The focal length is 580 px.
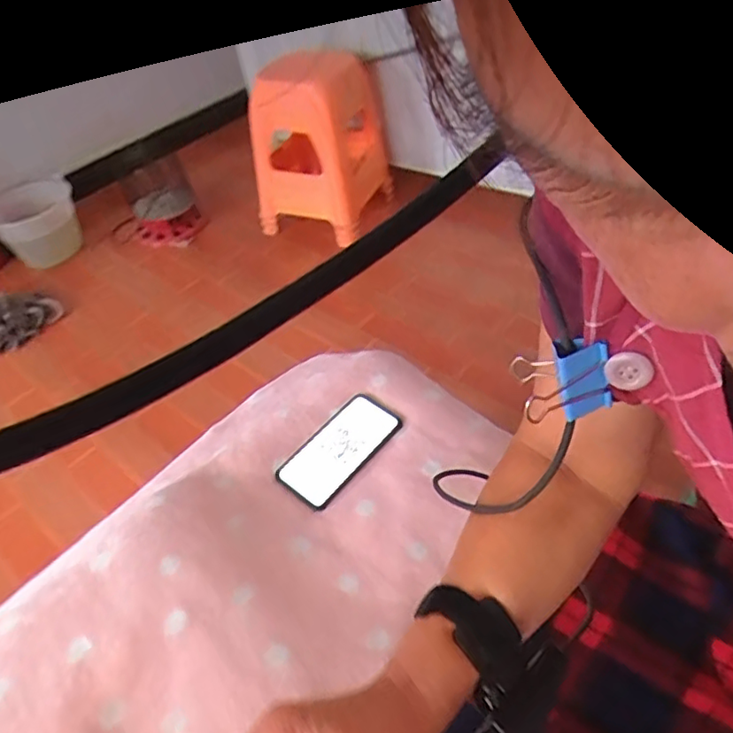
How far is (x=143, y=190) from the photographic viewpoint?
5.840 ft

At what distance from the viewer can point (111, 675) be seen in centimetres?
52.4

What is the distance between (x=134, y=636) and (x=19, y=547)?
1070 mm

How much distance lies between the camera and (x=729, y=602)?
20.16 inches

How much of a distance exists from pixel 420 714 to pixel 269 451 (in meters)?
0.450

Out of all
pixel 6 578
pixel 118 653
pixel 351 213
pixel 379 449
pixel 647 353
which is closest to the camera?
pixel 647 353

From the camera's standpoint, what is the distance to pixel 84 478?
1.430 metres

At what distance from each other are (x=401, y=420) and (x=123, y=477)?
105.8cm

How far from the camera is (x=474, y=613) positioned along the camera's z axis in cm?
34.2

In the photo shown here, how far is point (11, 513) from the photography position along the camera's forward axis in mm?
1347

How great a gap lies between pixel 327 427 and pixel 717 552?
17.30 inches

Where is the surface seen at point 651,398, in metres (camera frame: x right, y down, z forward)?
(0.150, 0.017, 0.305)

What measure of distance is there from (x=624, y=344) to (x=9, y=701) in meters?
0.589

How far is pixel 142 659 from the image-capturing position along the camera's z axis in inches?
20.85

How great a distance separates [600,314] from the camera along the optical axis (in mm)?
281

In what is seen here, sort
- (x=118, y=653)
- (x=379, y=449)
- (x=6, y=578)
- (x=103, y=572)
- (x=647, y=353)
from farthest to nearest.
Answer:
(x=6, y=578), (x=379, y=449), (x=103, y=572), (x=118, y=653), (x=647, y=353)

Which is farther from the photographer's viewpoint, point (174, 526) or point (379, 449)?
point (379, 449)

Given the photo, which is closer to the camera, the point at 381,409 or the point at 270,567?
the point at 270,567

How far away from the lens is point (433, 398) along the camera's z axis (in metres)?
0.768

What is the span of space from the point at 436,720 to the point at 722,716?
270 mm

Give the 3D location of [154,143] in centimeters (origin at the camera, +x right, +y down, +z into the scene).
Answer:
(-73.6, -77.3, 201.0)

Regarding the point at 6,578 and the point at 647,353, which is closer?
the point at 647,353

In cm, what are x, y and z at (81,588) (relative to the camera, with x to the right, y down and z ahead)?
(-29.0, 22.5, 58.8)
